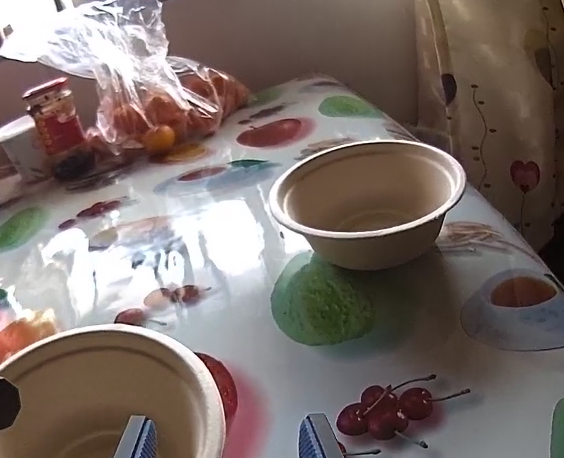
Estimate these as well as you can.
Q: Of the point at (483, 175) and the point at (209, 244), which is a longer way from the camera? Reply in plain English.
A: Between the point at (483, 175) and the point at (209, 244), the more distant from the lens is the point at (483, 175).
Q: Can you estimate how far the point at (342, 130) is from the point at (124, 193)? A rough figure will do. Reply in plain English.
A: Straight-line distance, the point at (124, 193) to the point at (342, 130): 25 cm.
Q: Where along the depth axis is the point at (342, 130), counting from the camera? A rough figure will do. Reply in plain English.
A: In this image, the depth of the point at (342, 130) is roughly 48 cm.
Q: In this image, which is closer: the point at (124, 193) or the point at (441, 423)? Reply in plain English.
A: Comparing how far the point at (124, 193) and the point at (441, 423) are from the camera, the nearer is the point at (441, 423).
Q: What's the depth of the point at (380, 399) in this frame? A rough figure will do. Reply in plain English.
A: The point at (380, 399) is at a depth of 20 cm.
Q: What's the camera depth reading for the point at (403, 418)? A rough figure will do. Reply in plain English.
A: The depth at the point at (403, 418) is 19 cm.
